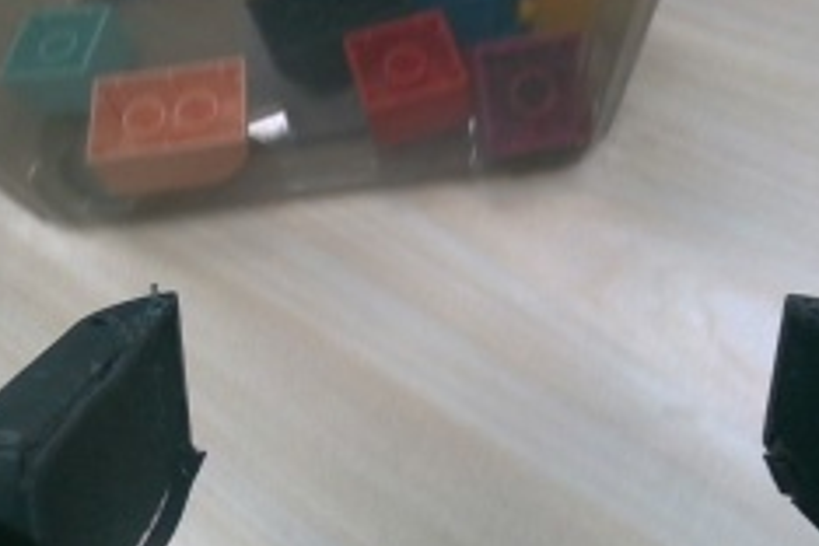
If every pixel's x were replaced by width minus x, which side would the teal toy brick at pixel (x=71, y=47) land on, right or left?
right
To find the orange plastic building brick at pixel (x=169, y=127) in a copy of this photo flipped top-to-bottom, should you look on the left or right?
left
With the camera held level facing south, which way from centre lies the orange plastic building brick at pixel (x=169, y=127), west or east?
east
